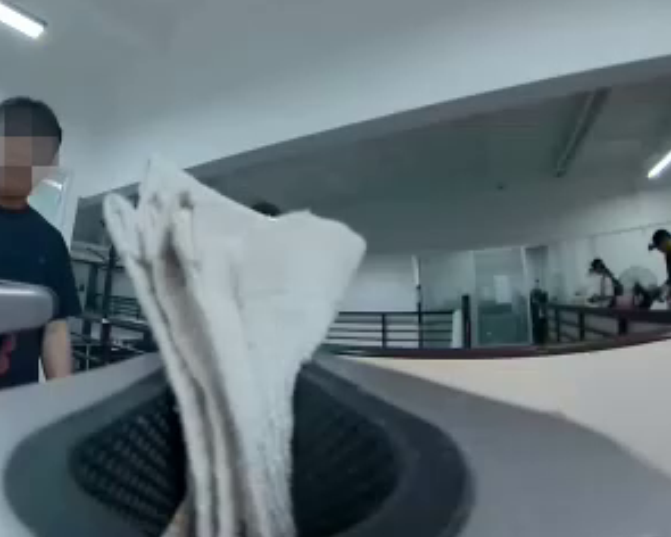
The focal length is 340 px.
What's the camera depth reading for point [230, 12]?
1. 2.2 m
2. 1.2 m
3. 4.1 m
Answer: 1
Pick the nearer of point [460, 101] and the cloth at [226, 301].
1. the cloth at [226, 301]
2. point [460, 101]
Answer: 1
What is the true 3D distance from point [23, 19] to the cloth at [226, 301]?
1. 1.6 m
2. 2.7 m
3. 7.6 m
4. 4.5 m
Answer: 2
